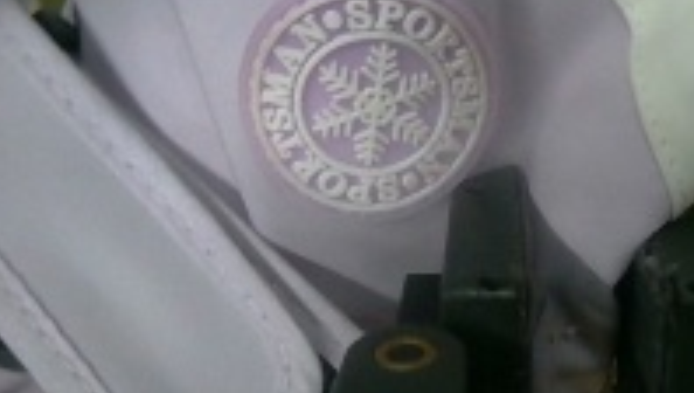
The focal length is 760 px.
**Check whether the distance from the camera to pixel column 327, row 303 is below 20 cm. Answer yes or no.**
Yes

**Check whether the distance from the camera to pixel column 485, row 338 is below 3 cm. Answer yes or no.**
No

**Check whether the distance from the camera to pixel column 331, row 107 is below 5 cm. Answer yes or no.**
No

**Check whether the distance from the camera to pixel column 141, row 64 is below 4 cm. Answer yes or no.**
No

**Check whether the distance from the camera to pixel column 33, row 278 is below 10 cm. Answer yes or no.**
Yes

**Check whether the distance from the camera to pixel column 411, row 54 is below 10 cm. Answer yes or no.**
Yes

